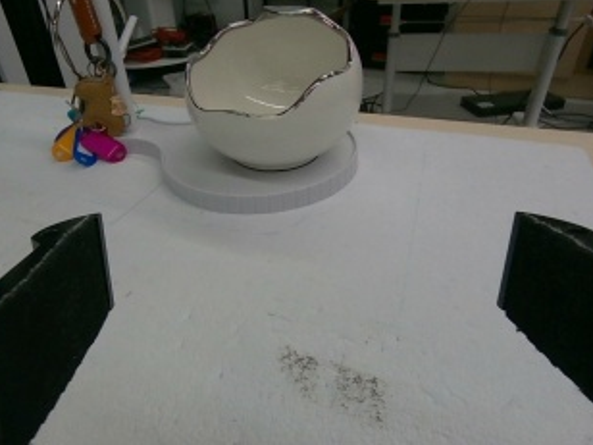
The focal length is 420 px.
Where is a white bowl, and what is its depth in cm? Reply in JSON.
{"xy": [276, 72], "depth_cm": 35.7}
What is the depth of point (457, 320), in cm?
21.2
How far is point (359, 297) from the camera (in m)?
0.23
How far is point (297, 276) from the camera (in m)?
0.25
